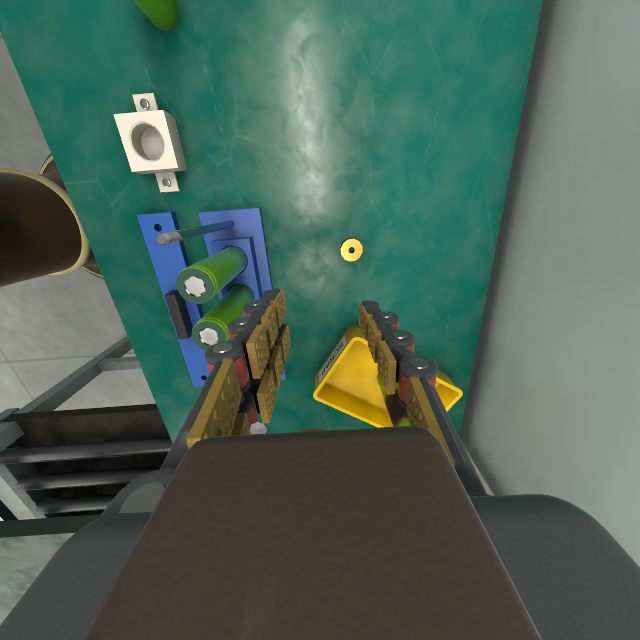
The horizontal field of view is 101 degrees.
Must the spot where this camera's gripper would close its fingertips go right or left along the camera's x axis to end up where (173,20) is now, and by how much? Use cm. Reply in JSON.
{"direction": "left", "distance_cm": 15.0}

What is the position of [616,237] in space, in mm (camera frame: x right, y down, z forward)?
(262, -73, 231)

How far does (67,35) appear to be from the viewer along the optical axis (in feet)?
0.893

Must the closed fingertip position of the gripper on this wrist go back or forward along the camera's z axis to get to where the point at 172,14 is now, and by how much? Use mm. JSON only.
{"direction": "forward", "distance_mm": 90}

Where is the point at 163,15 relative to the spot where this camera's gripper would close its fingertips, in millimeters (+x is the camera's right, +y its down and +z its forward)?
(-153, -299, 84)

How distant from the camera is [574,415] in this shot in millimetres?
284

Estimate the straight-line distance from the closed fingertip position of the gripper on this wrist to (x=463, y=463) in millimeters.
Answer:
111

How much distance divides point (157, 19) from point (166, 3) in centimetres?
1.7

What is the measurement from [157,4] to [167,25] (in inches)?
1.04

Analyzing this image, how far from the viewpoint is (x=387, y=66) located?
28.7cm

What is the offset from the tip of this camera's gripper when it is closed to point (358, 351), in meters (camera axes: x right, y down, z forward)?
(0.061, 0.047, 0.260)

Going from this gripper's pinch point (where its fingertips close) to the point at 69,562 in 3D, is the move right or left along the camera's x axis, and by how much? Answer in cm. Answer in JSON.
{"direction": "left", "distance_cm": 4.0}

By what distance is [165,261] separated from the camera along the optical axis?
356mm

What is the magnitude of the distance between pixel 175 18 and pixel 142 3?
0.038 metres

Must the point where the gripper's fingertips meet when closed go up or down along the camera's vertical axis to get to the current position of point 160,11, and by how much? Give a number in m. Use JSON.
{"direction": "up", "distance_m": 0.297}

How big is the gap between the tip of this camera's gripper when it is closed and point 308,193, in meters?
0.237

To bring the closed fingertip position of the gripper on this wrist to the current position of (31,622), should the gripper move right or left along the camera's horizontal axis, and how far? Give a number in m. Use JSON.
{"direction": "left", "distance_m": 0.039}

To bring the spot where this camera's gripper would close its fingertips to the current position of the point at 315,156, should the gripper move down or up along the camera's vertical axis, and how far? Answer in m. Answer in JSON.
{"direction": "up", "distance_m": 0.205}

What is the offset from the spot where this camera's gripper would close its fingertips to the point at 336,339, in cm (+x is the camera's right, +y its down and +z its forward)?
(2.5, 2.6, 25.3)

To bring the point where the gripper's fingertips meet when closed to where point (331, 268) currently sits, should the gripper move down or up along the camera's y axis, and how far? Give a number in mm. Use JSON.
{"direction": "up", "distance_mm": 79}
